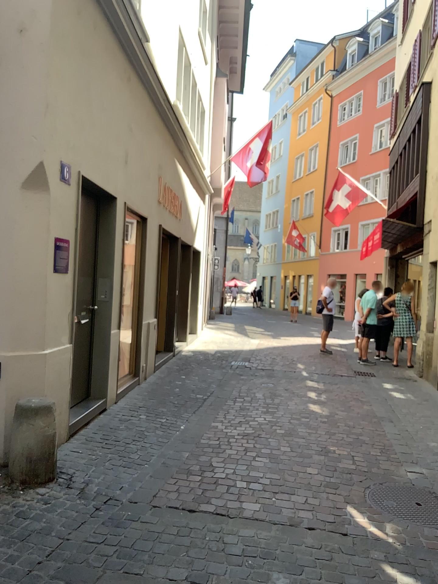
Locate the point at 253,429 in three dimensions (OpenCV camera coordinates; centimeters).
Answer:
(34, 140, 494)

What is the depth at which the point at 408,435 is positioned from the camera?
5.00 m

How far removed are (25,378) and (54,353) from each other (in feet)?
1.10

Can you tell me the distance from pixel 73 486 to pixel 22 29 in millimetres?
3276

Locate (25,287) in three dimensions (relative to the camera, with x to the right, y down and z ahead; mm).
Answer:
(-1457, -21, 3658)

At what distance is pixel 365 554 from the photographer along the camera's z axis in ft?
8.91

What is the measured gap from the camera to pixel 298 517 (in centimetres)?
309

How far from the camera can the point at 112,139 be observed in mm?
4988

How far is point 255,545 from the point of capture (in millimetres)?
2734

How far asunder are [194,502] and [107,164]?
10.8 ft

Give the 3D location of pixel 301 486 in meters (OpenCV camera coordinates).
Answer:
(0.60, 1.43, 3.59)

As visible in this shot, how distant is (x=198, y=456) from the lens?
13.4ft

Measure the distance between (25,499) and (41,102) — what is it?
2.76 meters

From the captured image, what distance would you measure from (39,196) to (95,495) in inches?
86.1

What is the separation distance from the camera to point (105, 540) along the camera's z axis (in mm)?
2697

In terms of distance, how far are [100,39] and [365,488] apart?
4.53 metres

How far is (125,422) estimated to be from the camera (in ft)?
16.1

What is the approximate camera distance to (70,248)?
163 inches
